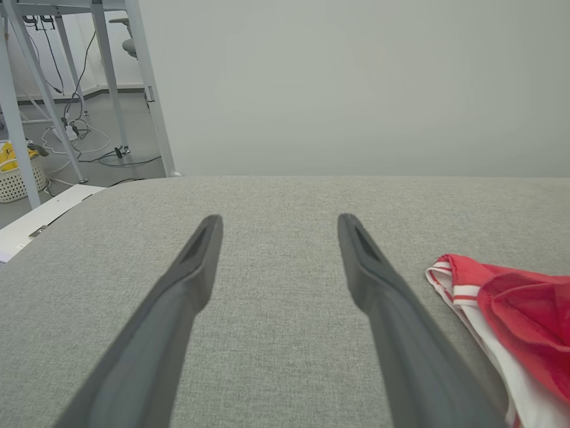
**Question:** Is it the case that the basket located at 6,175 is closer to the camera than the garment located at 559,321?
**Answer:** nope

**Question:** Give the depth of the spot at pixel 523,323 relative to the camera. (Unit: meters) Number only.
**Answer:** 0.197

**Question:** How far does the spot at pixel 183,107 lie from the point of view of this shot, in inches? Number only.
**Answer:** 25.5

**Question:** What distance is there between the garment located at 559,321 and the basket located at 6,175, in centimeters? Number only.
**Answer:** 164.2

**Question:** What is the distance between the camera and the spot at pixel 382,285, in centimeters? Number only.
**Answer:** 7.7

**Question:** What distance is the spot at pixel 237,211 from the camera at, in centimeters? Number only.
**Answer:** 36.4

